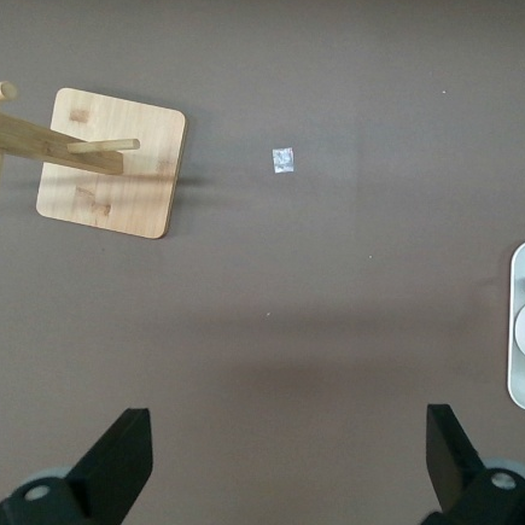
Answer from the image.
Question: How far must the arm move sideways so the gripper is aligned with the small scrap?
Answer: Compared with the fingertips, the small scrap sits off to the side by 3.6cm left.

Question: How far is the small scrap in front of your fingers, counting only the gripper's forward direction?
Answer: Counting only the direction the gripper points, the small scrap is ahead of the jaw tips by 42.9cm.

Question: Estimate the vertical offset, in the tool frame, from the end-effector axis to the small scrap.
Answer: The up/down offset of the small scrap from the tool axis, in the end effector's frame, is 12.5cm up.

